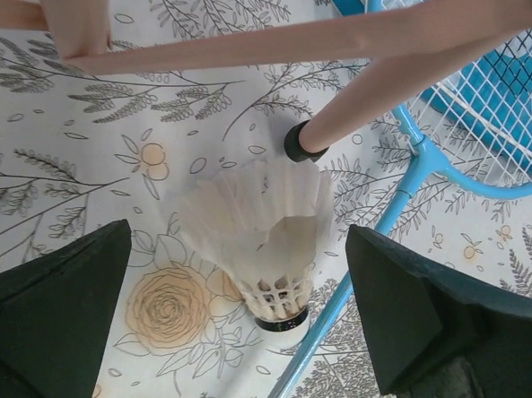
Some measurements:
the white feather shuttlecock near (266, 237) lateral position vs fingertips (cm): right by 1.2
